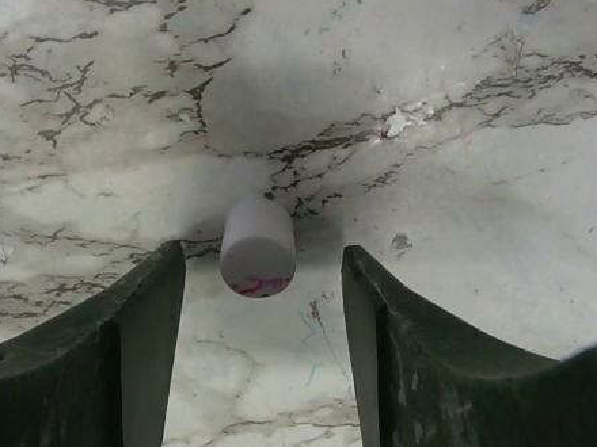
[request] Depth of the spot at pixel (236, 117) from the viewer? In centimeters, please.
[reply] about 13.9 centimeters
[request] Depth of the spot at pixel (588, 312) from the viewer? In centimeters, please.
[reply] about 17.8 centimeters
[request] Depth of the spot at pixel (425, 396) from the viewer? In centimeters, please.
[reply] about 6.5 centimeters
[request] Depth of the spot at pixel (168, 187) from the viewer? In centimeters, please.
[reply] about 14.8 centimeters
